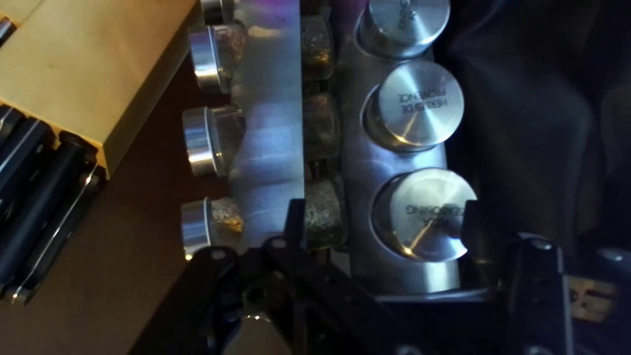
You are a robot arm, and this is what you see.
Q1. If you stretched a string from the jar at pixel (431, 212) straight to the surface at (41, 81), how long would it be?
A1. 286 mm.

Q2. The wooden knife block at pixel (93, 64) is how far from the camera?
A2. 282 mm.

Q3. The surface at (46, 116) closer than the surface at (454, 190)? Yes or no?
A3. No.

Q4. Find how much deeper the surface at (41, 81) is than the surface at (299, 145) in this image.
A4. 79 mm.

Q5. Could you check which is nearer to the camera, the surface at (291, 85) or the jar at pixel (431, 212)?
A5. The jar at pixel (431, 212).

Q6. Which has more distance from the camera: the surface at (102, 168) or the surface at (495, 203)?
A6. The surface at (102, 168).

